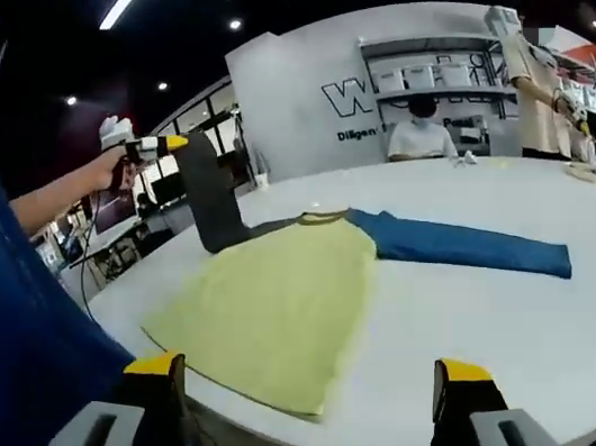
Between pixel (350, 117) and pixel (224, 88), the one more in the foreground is pixel (350, 117).
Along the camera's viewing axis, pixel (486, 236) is 28.2 centimetres out.
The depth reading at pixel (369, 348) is 18.7 centimetres.
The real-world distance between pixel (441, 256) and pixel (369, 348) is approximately 17.4 centimetres.
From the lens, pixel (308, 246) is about 43.0 centimetres away.
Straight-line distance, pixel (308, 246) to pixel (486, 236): 31.0 centimetres.
